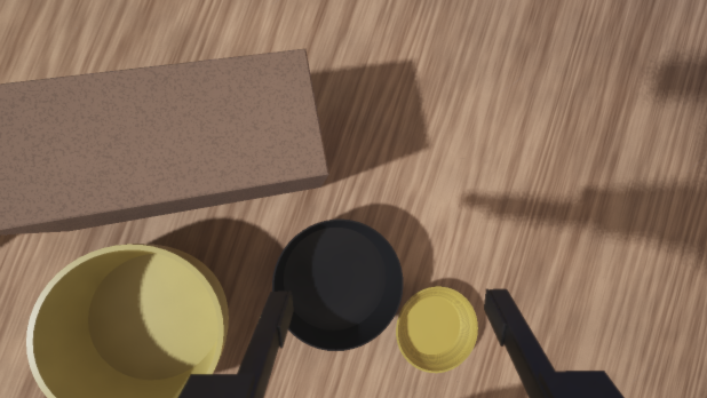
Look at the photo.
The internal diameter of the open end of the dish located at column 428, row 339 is 6.0 centimetres.
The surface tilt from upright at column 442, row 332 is 90 degrees.
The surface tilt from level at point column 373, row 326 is 81 degrees.
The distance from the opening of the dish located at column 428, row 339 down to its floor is 1.0 centimetres.
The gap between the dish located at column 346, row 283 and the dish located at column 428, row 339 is 1.2 centimetres.
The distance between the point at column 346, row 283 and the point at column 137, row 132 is 16.3 centimetres.
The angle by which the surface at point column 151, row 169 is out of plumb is 90 degrees.
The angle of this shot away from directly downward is 8 degrees.
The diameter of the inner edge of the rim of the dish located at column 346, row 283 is 8.3 centimetres.
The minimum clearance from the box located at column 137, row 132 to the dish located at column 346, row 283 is 2.4 centimetres.
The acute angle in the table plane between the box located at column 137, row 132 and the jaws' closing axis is 10 degrees.
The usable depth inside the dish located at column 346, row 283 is 2.8 centimetres.
